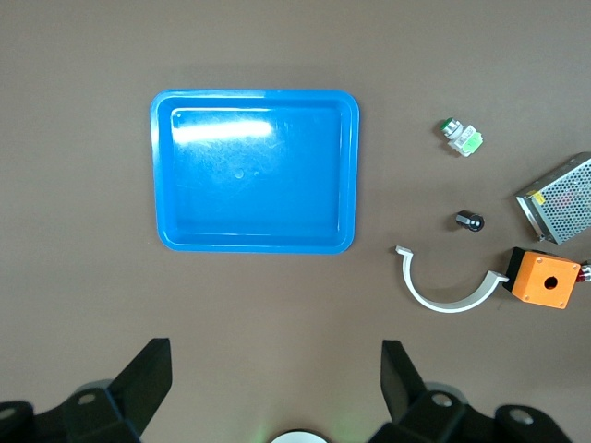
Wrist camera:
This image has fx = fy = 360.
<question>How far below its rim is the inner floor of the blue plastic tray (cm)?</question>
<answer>3</answer>
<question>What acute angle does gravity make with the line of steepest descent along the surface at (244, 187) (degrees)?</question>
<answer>90</answer>
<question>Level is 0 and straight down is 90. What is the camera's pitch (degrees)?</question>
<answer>79</answer>
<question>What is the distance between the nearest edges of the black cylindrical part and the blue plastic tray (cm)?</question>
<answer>17</answer>
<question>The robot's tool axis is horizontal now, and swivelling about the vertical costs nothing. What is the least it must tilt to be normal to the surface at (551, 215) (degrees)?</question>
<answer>83</answer>
